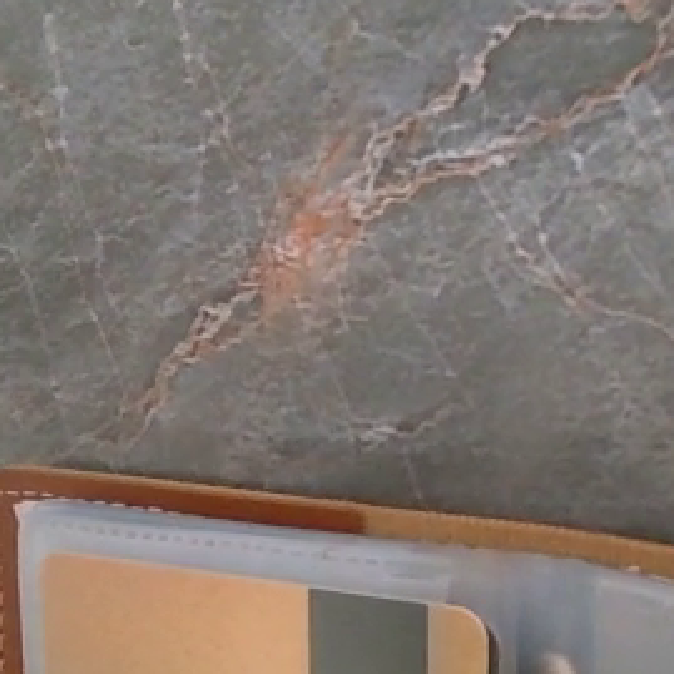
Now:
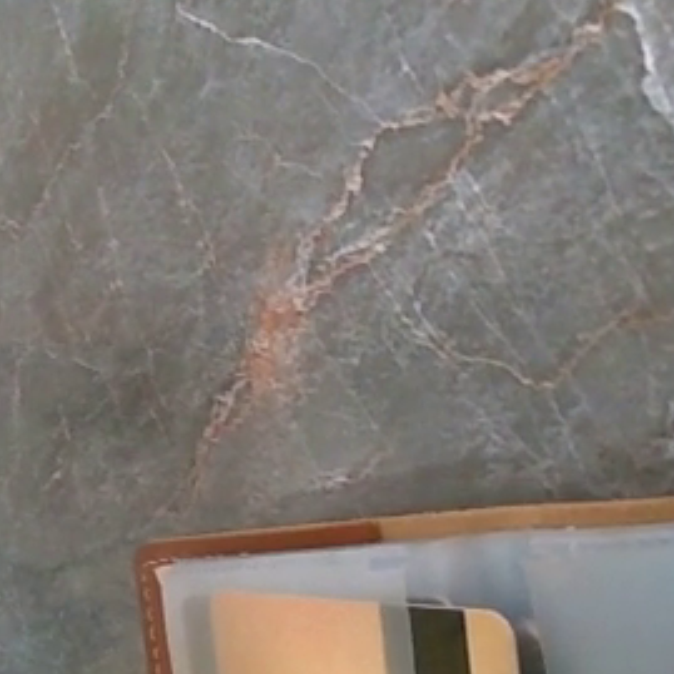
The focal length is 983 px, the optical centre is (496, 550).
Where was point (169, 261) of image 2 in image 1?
[151, 128]
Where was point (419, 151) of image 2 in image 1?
[580, 53]
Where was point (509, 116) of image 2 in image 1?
out of view
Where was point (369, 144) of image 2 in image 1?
[504, 31]
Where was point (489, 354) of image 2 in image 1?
[640, 309]
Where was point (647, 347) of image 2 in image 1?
out of view
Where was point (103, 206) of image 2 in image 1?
[51, 41]
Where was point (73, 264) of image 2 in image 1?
out of view
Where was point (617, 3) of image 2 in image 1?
out of view
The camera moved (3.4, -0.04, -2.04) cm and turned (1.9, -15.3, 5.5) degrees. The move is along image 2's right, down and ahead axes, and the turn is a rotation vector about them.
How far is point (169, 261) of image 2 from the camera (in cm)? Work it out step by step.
Match in image 1: (151, 128)
Lens distortion: small
Without the rotation = (151, 128) rotated by (-1.9, 15.3, -5.5) degrees = (395, 210)
Parallax in x = 395 - 169 = 226 px
Pixels from centre = 395 - 496 = -101 px
Depth = (focal length * move right - pixels from centre * move ahead) / parallax = (983 * 3.4 - (-101) * (-2.04)) / 226 = (3342.2 - 206.04) / 226 = 3136.16 / 226 = 13.9 cm
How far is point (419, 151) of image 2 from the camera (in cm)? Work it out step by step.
Match in image 1: (580, 53)
Lens distortion: small
Without the rotation = (580, 53) rotated by (-1.9, 15.3, -5.5) degrees = (803, 49)
Parallax in x = 803 - 419 = 384 px
Pixels from centre = 803 - 496 = 307 px
Depth = (focal length * move right - pixels from centre * move ahead) / parallax = (983 * 3.4 - 307 * (-2.04)) / 384 = (3342.2 - (-626.28)) / 384 = 3968.48 / 384 = 10.3 cm
